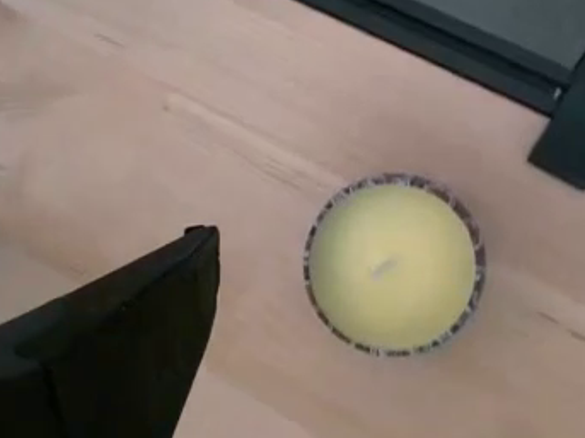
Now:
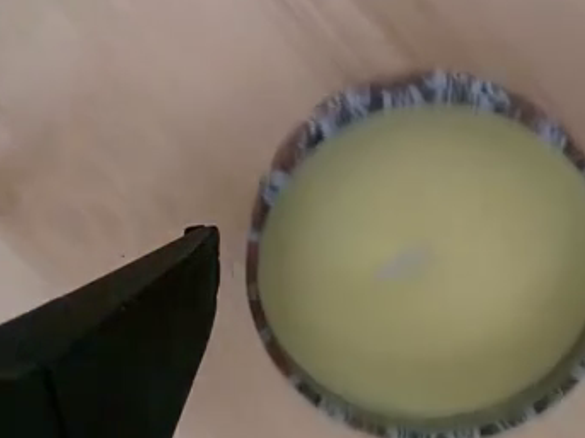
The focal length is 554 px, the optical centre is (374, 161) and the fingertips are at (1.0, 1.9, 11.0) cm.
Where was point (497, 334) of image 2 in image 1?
[430, 291]
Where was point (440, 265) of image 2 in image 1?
[393, 266]
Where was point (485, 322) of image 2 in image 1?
[423, 288]
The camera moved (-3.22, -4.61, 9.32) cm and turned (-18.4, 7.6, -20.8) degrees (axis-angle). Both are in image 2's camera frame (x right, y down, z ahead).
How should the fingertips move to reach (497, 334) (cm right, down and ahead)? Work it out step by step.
Same point in image 1: (430, 291)
Lens distortion: small
With the camera's turn undone = (430, 291) rotated by (18.4, -7.6, 20.8) degrees = (340, 112)
Disparity in y = 112 - 334 = -222 px
Pixels from centre = 112 - 161 = -49 px
Depth = (focal length × move down - pixels from centre × move ahead) / disparity = (554 × (-4.61) - (-49) × 9.32) / (-222) = (-2553.94 - (-456.68)) / (-222) = -2097.26 / (-222) = 9.4 cm
Right of the camera = (x - centre x) × depth / focal length = (497 - 374) × 9.4 / 554 = 2.1 cm
Down from the camera = (y - centre y) × depth / focal length = (334 - 161) × 9.4 / 554 = 2.9 cm
From the fingertips = (right, down, depth) - fingertips = (2.1, 2.9, 9.4) - (1.0, 1.9, 11.0) = (1.1, 1.0, -1.6) cm
Is that point where the fingertips would close? yes
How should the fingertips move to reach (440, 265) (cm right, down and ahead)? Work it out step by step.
Same point in image 1: (393, 266)
Lens distortion: small
With the camera's turn undone = (393, 266) rotated by (18.4, -7.6, 20.8) degrees = (314, 77)
Disparity in y = 77 - 265 = -188 px
Pixels from centre = 77 - 161 = -84 px
Depth = (focal length × move down - pixels from centre × move ahead) / disparity = (554 × (-4.61) - (-84) × 9.32) / (-188) = (-2553.94 - (-782.88)) / (-188) = -1771.06 / (-188) = 9.4 cm
Right of the camera = (x - centre x) × depth / focal length = (440 - 374) × 9.4 / 554 = 1.1 cm
Down from the camera = (y - centre y) × depth / focal length = (265 - 161) × 9.4 / 554 = 1.8 cm
From the fingertips = (right, down, depth) - fingertips = (1.1, 1.8, 9.4) - (1.0, 1.9, 11.0) = (0.1, -0.1, -1.6) cm
Is that point where the fingertips would close? yes
